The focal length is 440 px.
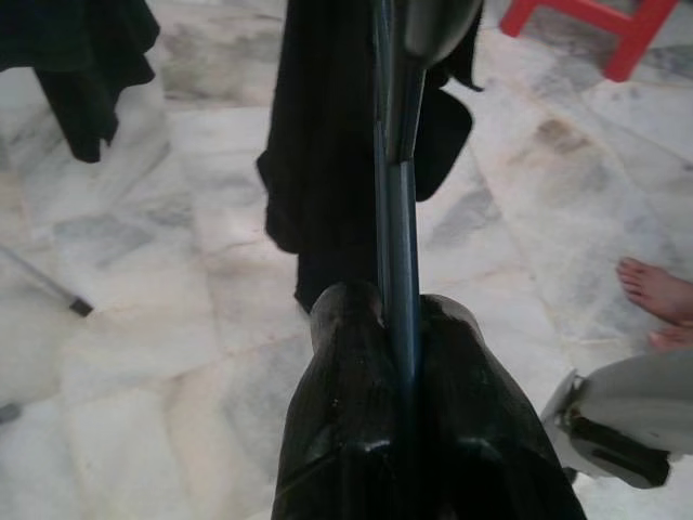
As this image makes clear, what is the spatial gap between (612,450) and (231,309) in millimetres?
601

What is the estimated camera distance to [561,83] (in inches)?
41.38

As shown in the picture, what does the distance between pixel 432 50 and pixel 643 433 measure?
389 millimetres

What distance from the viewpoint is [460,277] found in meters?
0.835

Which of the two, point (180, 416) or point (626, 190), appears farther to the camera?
point (626, 190)

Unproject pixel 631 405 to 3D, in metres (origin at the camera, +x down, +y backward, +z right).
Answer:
(0.110, -0.333, 0.212)

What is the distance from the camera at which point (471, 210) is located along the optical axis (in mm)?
891

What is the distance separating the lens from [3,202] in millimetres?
833

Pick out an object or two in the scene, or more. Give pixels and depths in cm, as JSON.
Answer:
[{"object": "red stool", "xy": [606, 27], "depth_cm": 100.6}]

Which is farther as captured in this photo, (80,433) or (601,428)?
(80,433)

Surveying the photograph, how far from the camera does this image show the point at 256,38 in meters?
1.030

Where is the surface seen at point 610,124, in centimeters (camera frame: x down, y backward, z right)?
(-31.2, -100.6, 59.2)

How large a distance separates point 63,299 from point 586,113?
3.725ft

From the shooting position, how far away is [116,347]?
0.741 m

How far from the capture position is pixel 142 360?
0.736 meters

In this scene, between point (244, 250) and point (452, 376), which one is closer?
point (452, 376)

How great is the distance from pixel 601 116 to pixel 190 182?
0.924m

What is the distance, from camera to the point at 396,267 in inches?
2.91
